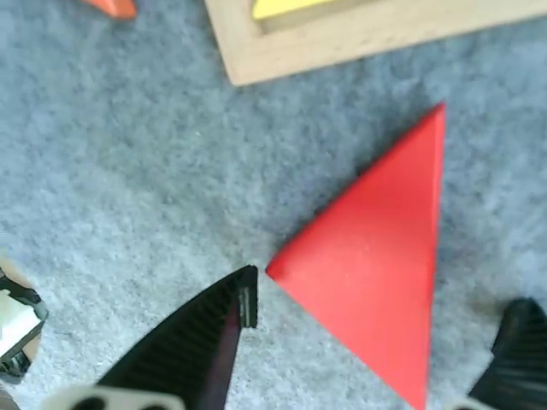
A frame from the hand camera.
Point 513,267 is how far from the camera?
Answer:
About 0.10 m
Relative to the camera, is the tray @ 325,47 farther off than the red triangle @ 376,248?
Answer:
No
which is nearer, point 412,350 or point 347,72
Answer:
Point 347,72
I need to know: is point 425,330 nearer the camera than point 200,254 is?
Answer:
Yes
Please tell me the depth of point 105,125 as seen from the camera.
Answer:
About 0.12 m
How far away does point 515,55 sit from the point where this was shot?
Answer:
About 0.08 m
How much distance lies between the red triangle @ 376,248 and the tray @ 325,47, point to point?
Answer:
About 0.05 m
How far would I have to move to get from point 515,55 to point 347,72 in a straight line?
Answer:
About 0.03 m
